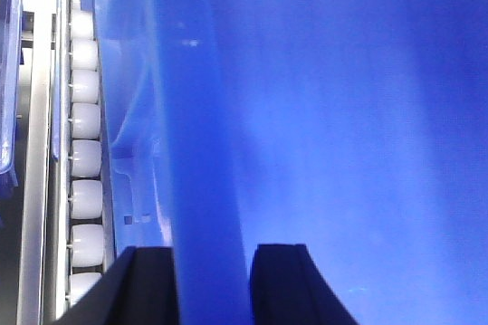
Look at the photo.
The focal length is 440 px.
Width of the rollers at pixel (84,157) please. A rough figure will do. 2 centimeters
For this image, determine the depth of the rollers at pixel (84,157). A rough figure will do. 35 centimeters
